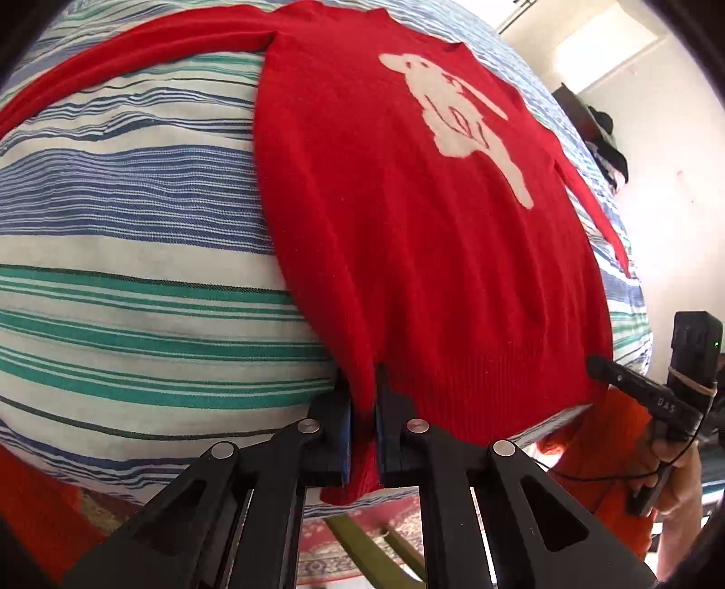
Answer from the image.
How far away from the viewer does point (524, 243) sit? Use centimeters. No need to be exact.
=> 15 centimeters
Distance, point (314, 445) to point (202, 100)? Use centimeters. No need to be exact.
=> 16 centimeters
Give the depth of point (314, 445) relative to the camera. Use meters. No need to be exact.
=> 0.07 meters
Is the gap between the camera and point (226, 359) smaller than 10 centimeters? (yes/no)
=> yes
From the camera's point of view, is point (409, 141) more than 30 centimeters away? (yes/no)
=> no
